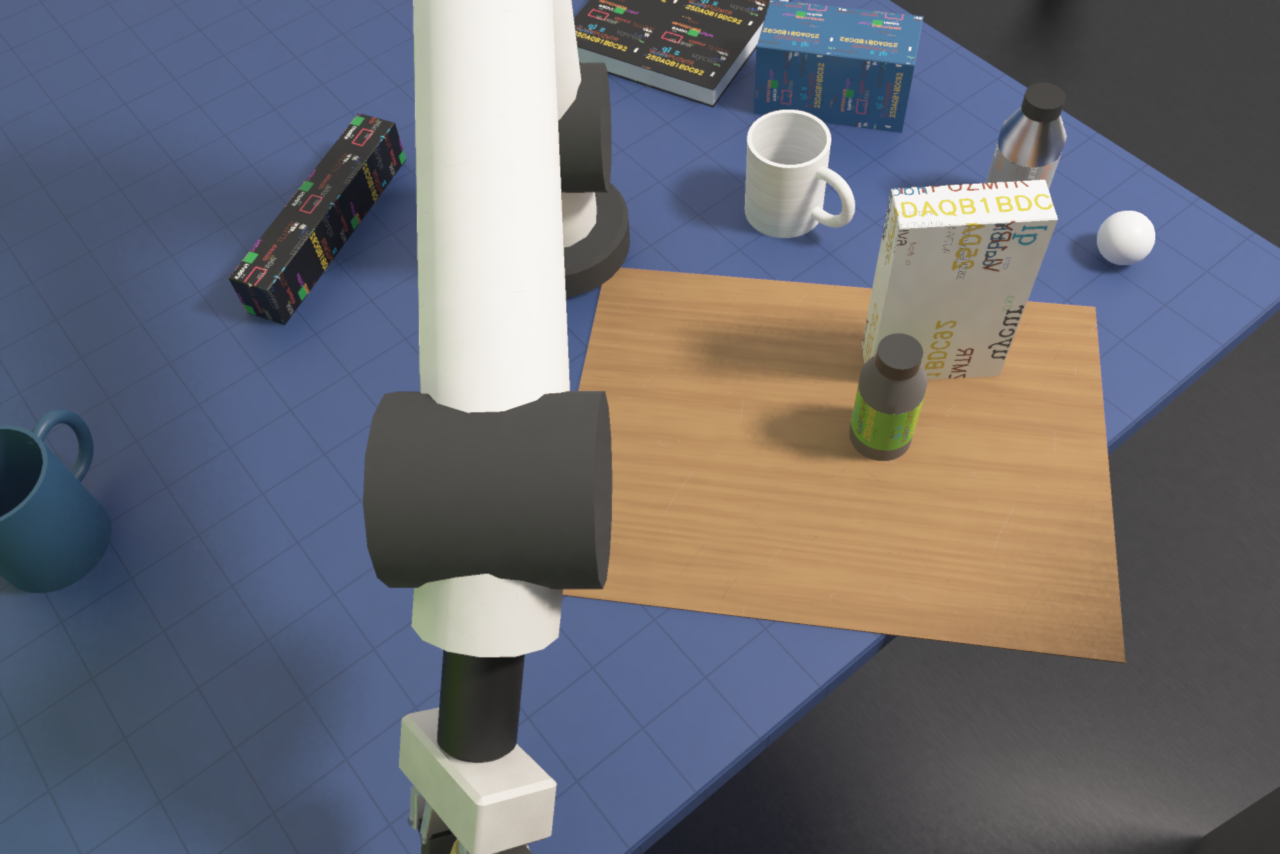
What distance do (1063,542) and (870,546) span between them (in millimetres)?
132

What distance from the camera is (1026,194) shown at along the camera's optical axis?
72.4 cm

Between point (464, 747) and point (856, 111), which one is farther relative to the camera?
point (856, 111)

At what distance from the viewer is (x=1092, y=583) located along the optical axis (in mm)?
758

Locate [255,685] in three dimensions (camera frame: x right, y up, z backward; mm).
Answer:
(-257, -173, -750)

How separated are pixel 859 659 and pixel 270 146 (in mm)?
704

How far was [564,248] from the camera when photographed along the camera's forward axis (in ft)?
2.956

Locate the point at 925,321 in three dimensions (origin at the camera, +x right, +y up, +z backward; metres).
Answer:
(0.202, 0.075, -0.795)

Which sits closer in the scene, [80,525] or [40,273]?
[80,525]

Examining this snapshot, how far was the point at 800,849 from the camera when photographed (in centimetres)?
156.7

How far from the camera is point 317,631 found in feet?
2.524

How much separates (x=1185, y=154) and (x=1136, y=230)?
5.266 feet

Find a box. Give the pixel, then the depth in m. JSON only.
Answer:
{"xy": [836, 64], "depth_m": 0.961}

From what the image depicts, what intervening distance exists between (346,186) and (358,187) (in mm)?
18

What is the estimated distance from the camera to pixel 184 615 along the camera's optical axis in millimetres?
781

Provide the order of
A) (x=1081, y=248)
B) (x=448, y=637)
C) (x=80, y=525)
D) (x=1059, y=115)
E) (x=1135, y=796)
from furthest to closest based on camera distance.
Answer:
1. (x=1135, y=796)
2. (x=1081, y=248)
3. (x=1059, y=115)
4. (x=80, y=525)
5. (x=448, y=637)

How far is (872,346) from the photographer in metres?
0.829

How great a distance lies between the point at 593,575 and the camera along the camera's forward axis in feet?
1.651
